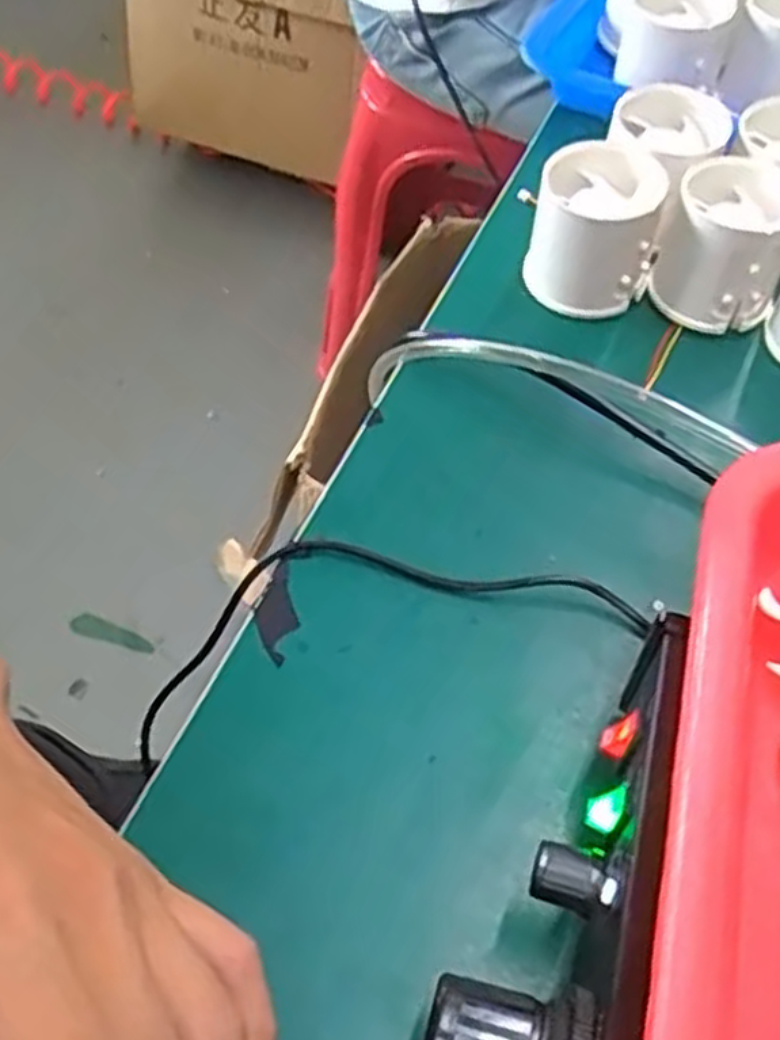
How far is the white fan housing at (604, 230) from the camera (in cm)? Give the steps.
Opposite edges: (613, 141), (574, 320)
Actual size: about 8.0 cm
Size in the image = sqrt((613 - 574)^2 + (320 - 141)^2) = 183 px
Focal length: about 980 px
Depth = focal length * actual size / size in the image = 980 * 8.0 / 183 = 42.8 cm
